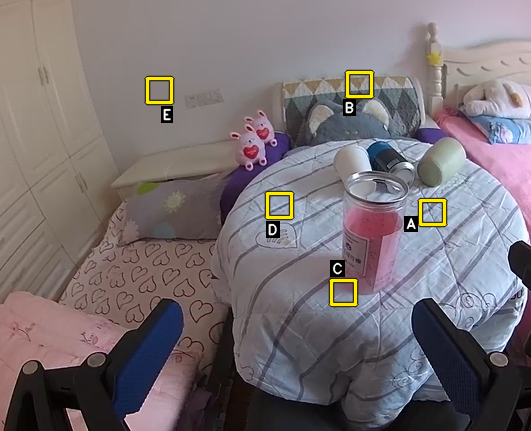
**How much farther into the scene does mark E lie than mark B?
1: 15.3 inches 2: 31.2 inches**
1

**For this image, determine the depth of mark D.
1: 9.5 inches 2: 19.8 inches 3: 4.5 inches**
2

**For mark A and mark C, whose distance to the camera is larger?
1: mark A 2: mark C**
1

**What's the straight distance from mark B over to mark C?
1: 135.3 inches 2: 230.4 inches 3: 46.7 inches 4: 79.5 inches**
3

